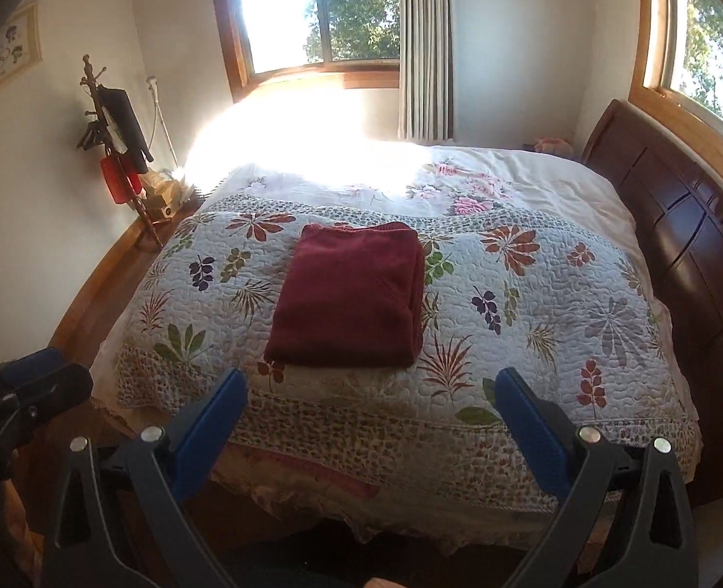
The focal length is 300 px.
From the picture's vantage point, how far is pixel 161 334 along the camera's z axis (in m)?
0.541

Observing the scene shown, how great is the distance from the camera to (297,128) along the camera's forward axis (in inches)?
82.11

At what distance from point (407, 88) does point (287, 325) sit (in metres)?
1.857

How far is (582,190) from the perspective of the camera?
3.130 feet

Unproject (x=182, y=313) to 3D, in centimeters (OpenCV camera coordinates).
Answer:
(-37.8, 4.2, 56.3)

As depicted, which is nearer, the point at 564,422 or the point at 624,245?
the point at 564,422

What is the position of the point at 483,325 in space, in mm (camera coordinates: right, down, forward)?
(218, 57, 511)

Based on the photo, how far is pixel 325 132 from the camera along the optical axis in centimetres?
208.3

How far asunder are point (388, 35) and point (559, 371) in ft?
7.397

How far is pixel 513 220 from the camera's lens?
0.692m

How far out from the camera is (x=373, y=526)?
2.078ft

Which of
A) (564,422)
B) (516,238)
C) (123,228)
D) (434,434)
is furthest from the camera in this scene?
(123,228)

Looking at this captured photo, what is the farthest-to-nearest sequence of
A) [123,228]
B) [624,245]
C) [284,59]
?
[123,228], [284,59], [624,245]

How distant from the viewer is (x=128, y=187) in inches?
71.86

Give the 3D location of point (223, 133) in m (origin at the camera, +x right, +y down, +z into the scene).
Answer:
(-1.213, -1.380, 2.181)

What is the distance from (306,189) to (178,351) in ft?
3.122

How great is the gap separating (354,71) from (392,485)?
2289 millimetres

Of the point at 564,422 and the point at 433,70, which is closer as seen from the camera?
the point at 564,422

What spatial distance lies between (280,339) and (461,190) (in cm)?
97.3

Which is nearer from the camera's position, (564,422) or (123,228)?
(564,422)

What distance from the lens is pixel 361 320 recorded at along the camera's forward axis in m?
0.458

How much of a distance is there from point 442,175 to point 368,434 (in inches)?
43.83

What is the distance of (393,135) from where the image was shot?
2.033 meters
